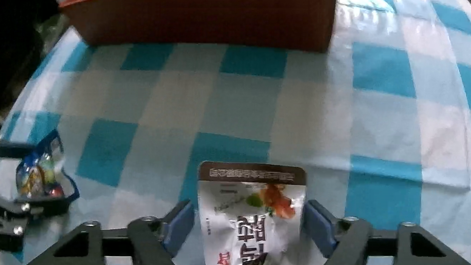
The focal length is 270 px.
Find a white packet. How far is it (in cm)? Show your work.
Position in the image: (250, 206)
Endpoints: (200, 220), (300, 224)
Apparent span = sqrt((300 - 200)^2 + (224 - 220)^2) = 100 px
Actual span: about 5.1 cm
Distance = focal length * actual span / apparent span = 270 * 5.1 / 100 = 13.8 cm
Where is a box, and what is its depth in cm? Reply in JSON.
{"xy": [262, 12], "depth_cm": 18.6}
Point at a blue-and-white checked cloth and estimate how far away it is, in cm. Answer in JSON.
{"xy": [400, 124], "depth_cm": 17.5}
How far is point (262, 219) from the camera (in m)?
0.130
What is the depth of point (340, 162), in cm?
17.2
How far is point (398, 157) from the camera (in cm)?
16.6
